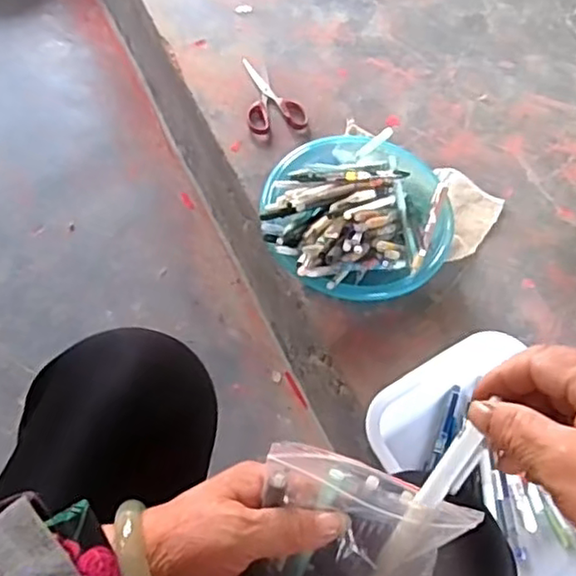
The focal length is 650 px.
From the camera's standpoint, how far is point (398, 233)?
785 mm

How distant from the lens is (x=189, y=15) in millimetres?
1008

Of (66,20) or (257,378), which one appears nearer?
(257,378)

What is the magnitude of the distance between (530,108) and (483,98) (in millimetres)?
75

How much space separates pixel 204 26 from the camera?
1000 millimetres

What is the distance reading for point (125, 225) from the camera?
39.52 inches

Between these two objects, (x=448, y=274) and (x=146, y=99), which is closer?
(x=448, y=274)

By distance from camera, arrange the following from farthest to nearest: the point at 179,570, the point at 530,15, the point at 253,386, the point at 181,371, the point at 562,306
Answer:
the point at 530,15 → the point at 253,386 → the point at 562,306 → the point at 181,371 → the point at 179,570

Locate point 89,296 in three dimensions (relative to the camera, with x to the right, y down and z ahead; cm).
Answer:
(-28.5, 1.2, 94.0)

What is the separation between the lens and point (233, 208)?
0.924 m

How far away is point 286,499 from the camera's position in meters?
0.350

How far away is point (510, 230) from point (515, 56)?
0.366 metres

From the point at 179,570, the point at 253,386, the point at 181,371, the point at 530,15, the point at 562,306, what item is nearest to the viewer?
the point at 179,570

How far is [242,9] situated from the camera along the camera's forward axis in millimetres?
1029

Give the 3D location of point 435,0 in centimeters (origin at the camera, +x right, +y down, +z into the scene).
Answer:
(25.3, -49.3, 110.0)

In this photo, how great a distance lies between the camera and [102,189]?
102.6 centimetres

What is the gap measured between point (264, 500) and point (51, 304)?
0.667 meters

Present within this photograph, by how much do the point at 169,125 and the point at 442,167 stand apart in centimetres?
46.8

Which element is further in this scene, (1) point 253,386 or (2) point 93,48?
(2) point 93,48

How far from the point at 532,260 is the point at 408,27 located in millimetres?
458

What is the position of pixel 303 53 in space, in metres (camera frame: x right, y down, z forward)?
(0.025, -0.361, 0.993)

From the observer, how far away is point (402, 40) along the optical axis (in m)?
1.036

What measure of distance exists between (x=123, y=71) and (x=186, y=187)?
272 mm
